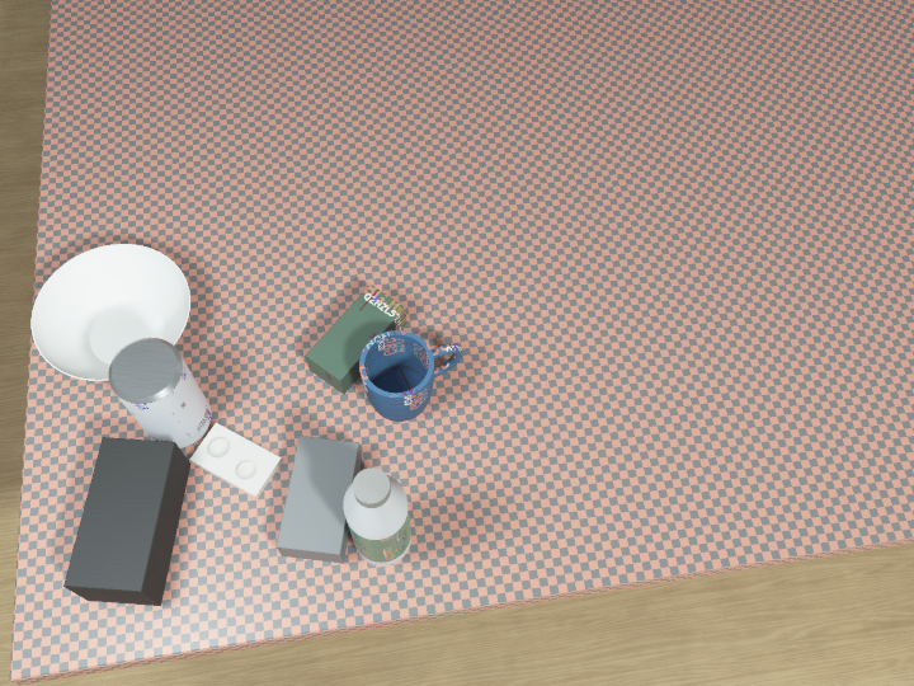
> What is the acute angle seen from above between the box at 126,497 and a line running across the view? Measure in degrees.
86 degrees.
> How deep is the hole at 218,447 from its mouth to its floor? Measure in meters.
0.007m.
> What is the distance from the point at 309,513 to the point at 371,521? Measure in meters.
0.116m.
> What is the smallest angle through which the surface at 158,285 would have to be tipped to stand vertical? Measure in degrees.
41 degrees.
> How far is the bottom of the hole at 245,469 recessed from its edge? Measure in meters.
0.006m.
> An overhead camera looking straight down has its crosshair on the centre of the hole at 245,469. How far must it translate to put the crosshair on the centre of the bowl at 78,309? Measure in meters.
0.210m.
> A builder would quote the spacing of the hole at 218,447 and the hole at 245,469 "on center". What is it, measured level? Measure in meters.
0.038m.
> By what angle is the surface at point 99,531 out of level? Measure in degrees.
0 degrees.
